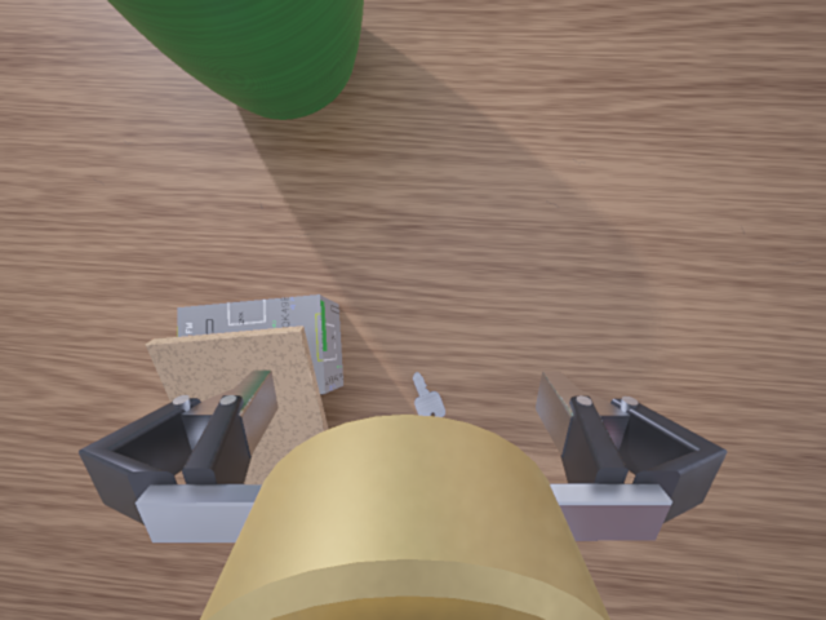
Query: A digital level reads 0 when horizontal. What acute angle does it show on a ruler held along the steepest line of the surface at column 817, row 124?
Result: 0°
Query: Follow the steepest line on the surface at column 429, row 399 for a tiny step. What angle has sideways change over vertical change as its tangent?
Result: 88°
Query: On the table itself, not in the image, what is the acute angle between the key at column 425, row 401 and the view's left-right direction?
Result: 68°
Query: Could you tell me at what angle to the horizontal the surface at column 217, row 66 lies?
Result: 83°
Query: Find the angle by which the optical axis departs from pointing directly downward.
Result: 7°
